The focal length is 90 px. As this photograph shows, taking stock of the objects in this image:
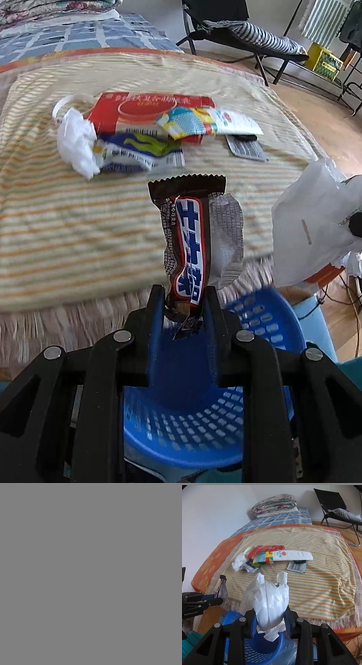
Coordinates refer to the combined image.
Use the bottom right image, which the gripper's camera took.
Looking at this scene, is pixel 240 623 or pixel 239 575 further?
pixel 239 575

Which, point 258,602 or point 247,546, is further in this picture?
point 247,546

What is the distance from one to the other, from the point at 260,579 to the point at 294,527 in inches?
18.34

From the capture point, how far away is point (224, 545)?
2.320 ft

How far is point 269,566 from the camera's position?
305 millimetres

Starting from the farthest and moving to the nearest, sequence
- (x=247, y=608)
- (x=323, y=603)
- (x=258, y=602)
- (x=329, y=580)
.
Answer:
(x=329, y=580), (x=323, y=603), (x=247, y=608), (x=258, y=602)

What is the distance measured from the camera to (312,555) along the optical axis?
28.9 cm

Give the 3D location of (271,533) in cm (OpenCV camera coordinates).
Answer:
(-0.4, -25.6, 47.9)

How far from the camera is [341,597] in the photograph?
0.548 ft

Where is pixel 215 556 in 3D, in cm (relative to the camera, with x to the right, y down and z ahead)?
(-48.6, -17.1, 61.5)

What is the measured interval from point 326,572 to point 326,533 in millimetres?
309

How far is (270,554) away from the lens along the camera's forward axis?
0.881ft

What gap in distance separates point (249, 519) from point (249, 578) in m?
1.445

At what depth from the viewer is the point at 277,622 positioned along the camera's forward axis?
0.304 feet

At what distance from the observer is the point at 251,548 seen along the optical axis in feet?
1.390

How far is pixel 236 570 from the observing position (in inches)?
12.04

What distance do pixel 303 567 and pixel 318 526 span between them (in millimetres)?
459
